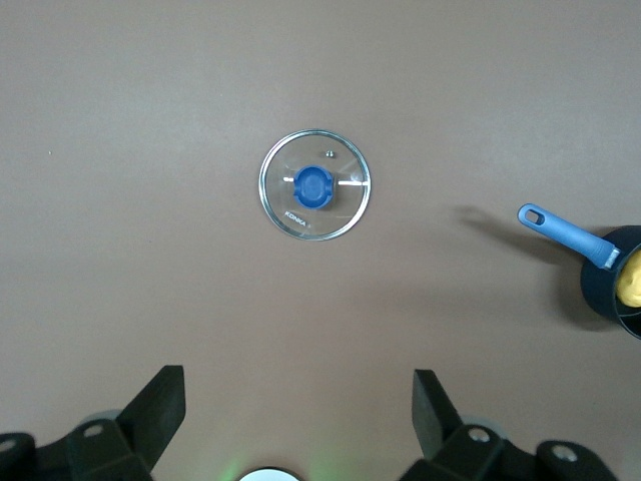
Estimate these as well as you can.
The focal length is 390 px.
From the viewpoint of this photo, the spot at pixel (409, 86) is 58.4 centimetres away.
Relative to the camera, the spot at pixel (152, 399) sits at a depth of 12.3 centimetres.
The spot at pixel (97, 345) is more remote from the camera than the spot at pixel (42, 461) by 56.6 centimetres.
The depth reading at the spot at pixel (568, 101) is 58.4 centimetres.
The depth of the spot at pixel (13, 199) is 62.2 centimetres.
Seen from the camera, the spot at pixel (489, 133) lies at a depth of 59.4 centimetres.
